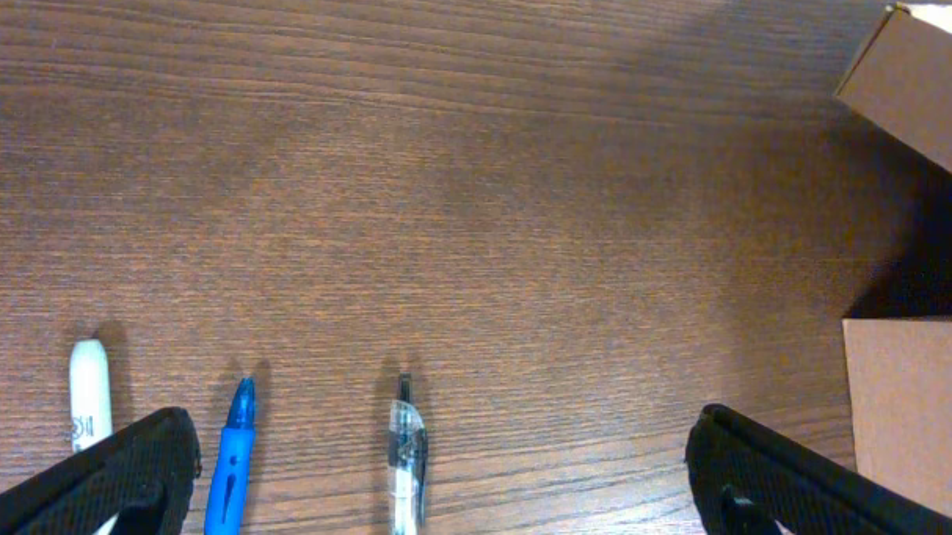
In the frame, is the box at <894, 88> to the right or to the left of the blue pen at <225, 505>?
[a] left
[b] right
[b] right
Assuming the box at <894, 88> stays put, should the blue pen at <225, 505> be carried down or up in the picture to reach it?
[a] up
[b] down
[a] up
